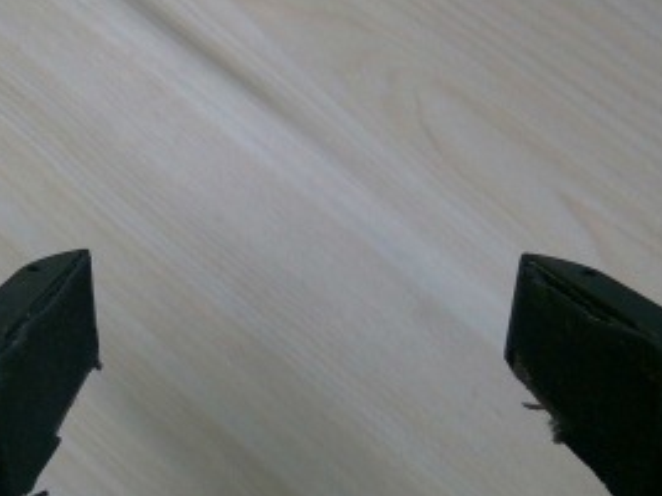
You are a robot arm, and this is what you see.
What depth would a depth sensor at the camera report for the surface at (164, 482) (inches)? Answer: about 6.3 in
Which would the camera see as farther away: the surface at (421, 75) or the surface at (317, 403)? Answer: the surface at (421, 75)
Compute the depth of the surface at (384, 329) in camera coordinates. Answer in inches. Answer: about 7.6 in
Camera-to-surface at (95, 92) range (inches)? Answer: about 7.6 in
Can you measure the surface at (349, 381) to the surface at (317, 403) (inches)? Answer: about 0.5 in
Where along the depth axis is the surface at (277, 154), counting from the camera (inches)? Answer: about 8.0 in
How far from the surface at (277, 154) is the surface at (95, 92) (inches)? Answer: about 2.9 in
